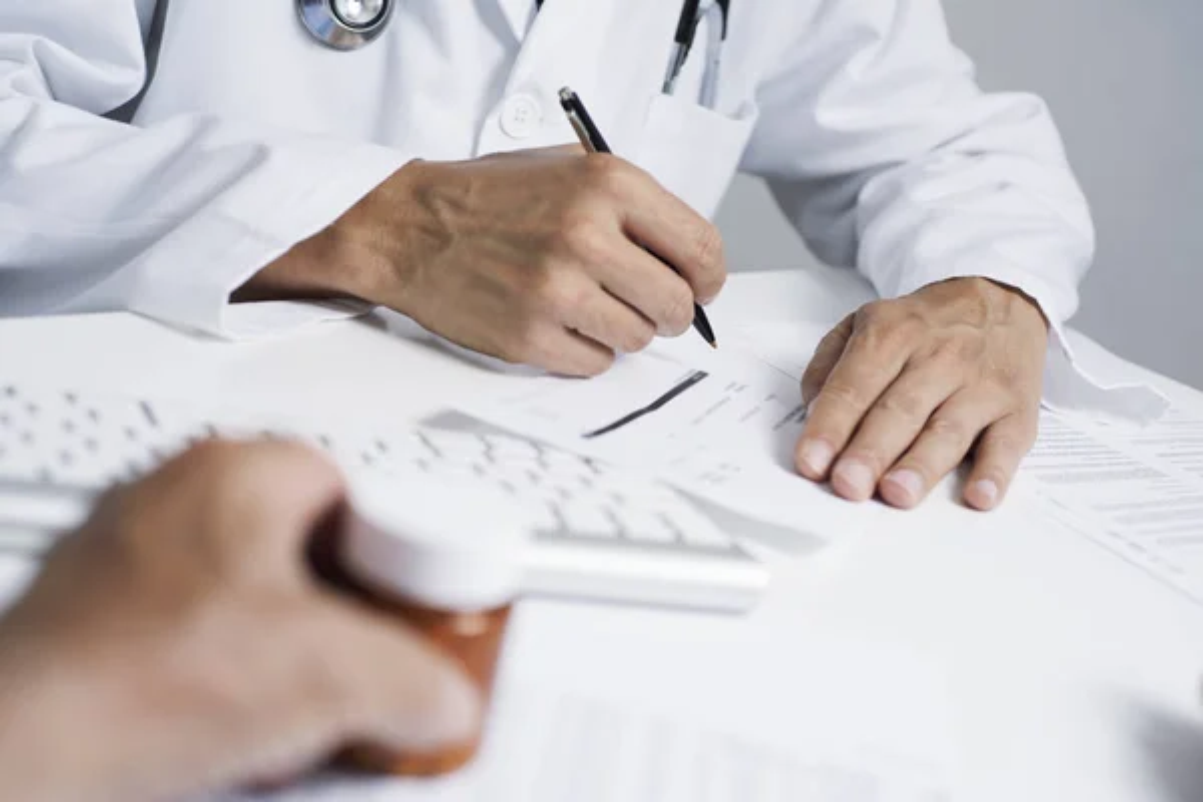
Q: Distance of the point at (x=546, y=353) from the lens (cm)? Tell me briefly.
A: Looks like 71.1 cm.
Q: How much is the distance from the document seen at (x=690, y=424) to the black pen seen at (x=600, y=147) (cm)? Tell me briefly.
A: 14.4 cm or so.
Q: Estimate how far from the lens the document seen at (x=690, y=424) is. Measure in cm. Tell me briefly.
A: Estimated at 69.2 cm.
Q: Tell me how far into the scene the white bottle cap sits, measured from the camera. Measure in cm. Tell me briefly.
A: About 45.2 cm.
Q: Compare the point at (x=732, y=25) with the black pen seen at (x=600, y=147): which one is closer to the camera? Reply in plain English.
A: The black pen seen at (x=600, y=147), by the look of it.
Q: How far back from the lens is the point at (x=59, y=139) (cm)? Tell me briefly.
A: Depth: 74.9 cm.
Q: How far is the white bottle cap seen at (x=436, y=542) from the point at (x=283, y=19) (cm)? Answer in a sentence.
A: My estimate is 45.0 cm.
